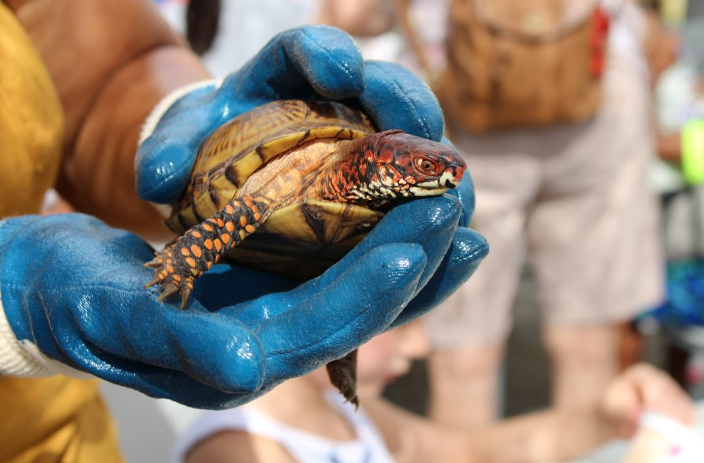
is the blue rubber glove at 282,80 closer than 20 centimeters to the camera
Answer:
no
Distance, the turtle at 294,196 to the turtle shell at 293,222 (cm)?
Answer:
around 2.0 centimeters
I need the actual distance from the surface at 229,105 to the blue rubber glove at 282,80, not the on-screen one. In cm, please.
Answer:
around 2.5 centimeters
